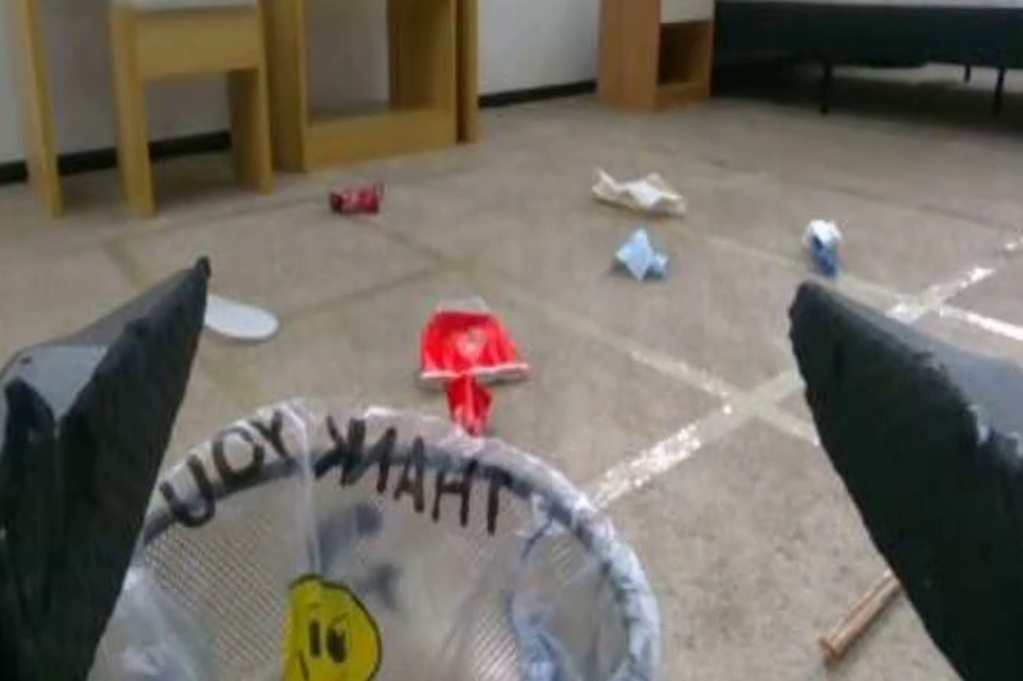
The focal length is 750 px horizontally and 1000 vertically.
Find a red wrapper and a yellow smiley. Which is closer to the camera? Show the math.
Red wrapper: pixel (357, 200), depth ≈ 187.5 cm
Yellow smiley: pixel (331, 664), depth ≈ 39.8 cm
Depths: 39.8 < 187.5
Closer to the camera: yellow smiley
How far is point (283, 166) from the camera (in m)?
2.346
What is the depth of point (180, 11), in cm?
184.7
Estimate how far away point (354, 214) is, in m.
1.881
